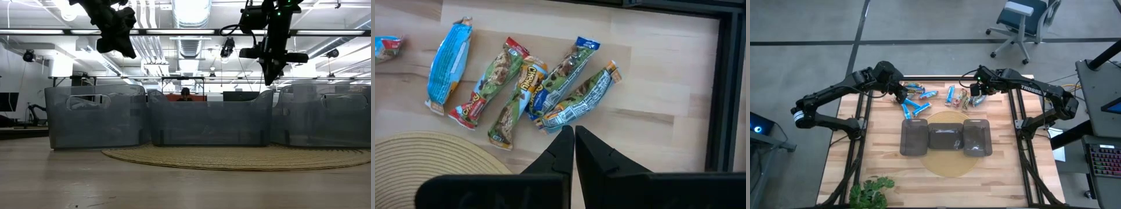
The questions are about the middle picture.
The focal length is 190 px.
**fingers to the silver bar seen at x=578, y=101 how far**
About 0.140 meters.

